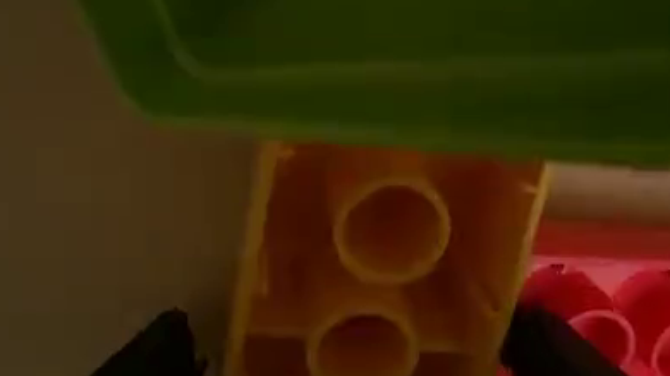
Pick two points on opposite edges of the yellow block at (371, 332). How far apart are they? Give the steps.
Actual size ≈ 3.2 cm
Endpoints: (232, 309), (496, 353)
Size in pixels = √((496 − 232)² + (353 − 309)²) = 268 px
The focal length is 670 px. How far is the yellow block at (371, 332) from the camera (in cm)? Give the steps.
Depth = focal length × actual size / size in pixels = 670 × 3.2 / 268 = 8.0 cm
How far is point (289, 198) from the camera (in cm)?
7.9
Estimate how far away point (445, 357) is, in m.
0.082
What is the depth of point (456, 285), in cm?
8.3
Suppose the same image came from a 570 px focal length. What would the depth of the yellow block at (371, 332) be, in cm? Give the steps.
Depth = focal length × actual size / size in pixels = 570 × 3.2 / 268 = 6.8 cm
